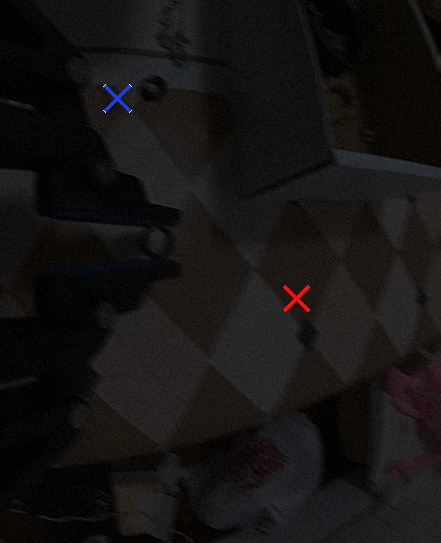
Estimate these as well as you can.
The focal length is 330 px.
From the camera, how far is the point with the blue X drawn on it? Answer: around 140 mm
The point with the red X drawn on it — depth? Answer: around 178 mm
